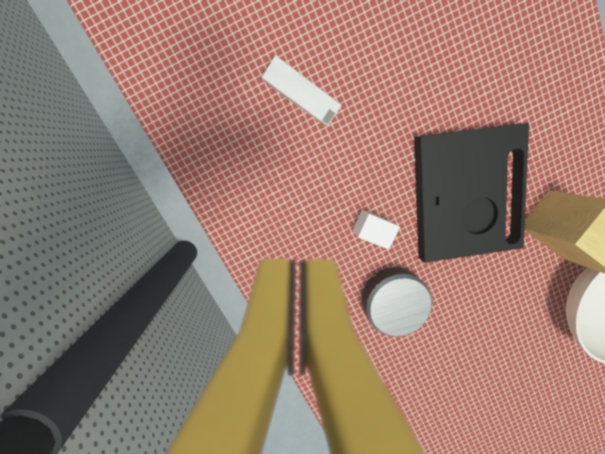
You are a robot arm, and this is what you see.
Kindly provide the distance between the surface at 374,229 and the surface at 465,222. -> 12.4 cm
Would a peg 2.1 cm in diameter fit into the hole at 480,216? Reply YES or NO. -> YES
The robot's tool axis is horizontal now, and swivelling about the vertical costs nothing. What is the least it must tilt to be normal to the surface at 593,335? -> 48°
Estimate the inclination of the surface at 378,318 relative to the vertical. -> 90°
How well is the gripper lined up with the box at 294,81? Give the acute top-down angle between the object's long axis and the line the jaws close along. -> 33°
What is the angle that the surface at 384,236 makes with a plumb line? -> 90°
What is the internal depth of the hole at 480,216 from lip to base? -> 0.8 cm
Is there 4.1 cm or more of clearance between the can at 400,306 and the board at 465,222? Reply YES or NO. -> NO
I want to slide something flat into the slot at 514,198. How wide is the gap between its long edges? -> 2.0 cm
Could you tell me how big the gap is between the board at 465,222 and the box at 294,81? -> 9.8 cm
